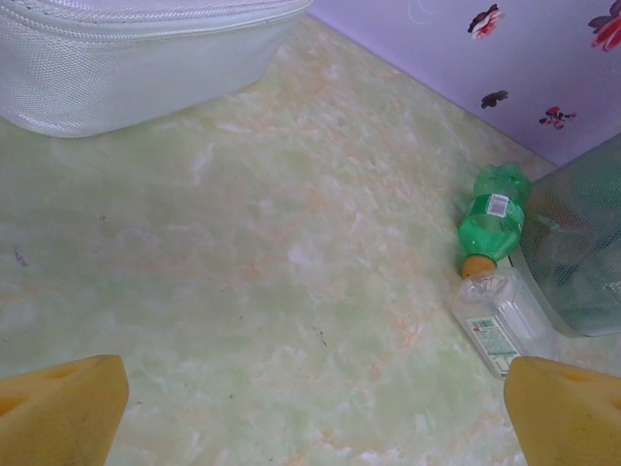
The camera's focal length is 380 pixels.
Q: In end-effector terms, how much left/right and up/down until the tool tip points at the white square lidded box at [136, 58]? Answer in a sentence.
A: Relative to where the gripper currently aims, the white square lidded box at [136, 58] lies 9.6 cm to the left and 5.5 cm up.
Q: Relative to the gripper, how far over to the left or right is the green bottle at [493, 218]? Answer in a sentence.
A: Measured left/right from the fingertips, the green bottle at [493, 218] sits 18.4 cm to the right.
Q: How far is the bin at [582, 243] laterally from where the fingertips are? Answer in a sentence.
A: The left/right gap between the gripper fingers and the bin at [582, 243] measures 28.8 cm to the right.
Q: How much more forward travel do the fingers need to be level with the bin at [582, 243]? Answer in a sentence.
A: Measured along the approach axis, the fingertips are short of the bin at [582, 243] by 28.9 cm.
Q: How far forward of the tool tip is the white square lidded box at [136, 58], along the tool axis? Answer in a sentence.
A: Looking down the gripper's axis, the fingertips are behind the white square lidded box at [136, 58] by 14.8 cm.
Q: Along the approach vector, what's the offset from the TCP to the green bottle at [493, 218]? Answer in a sentence.
A: The approach depth from the fingertips to the green bottle at [493, 218] is about 28.7 cm.
